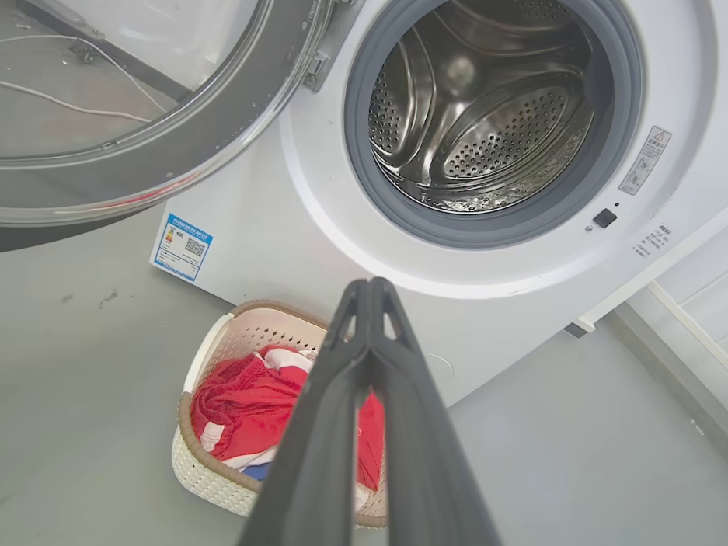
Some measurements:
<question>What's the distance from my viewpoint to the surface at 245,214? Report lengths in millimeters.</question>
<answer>I'd estimate 539 mm.</answer>
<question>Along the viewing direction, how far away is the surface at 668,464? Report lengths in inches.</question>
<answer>Maybe 42.2 in.</answer>
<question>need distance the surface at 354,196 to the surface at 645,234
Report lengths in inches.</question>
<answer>15.2 in</answer>
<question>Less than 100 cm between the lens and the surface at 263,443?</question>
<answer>Yes</answer>
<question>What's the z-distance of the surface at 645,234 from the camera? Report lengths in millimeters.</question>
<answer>The camera is 465 mm from the surface at 645,234.</answer>
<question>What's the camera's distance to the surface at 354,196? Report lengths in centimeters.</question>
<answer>Around 51.8 cm.</answer>
